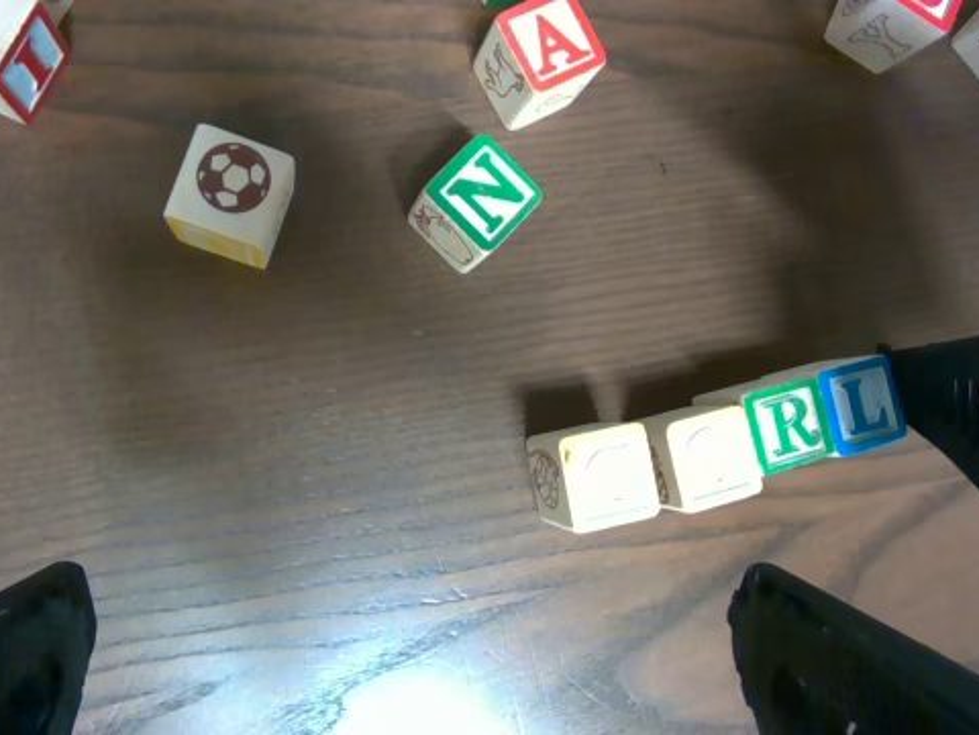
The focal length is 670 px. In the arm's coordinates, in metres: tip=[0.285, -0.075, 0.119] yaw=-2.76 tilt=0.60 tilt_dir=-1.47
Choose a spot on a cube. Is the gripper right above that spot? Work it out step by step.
Cube: at (231, 194)
Where the gripper would land: (330, 514)
Offset right in the image ≈ -0.034 m
Offset up in the image ≈ 0.095 m
Image right, in the arm's axes = (cos(yaw), sin(yaw)) = (cos(-2.76), sin(-2.76)) = (-0.928, -0.372)
Image up, in the arm's axes = (-sin(yaw), cos(yaw)) = (0.372, -0.928)
Move = offset right × image right + offset up × image up = -0.034 × (-0.928, -0.372) + 0.095 × (0.372, -0.928) = (0.067, -0.076) m
New position = tip + move = (0.285, -0.075) + (0.067, -0.076) = (0.352, -0.151) m
Length of the move = √(0.067² + (-0.076)²) = 0.101 m
Lined up (within 0.02 m)? 0.101 ≥ 0.02, so no
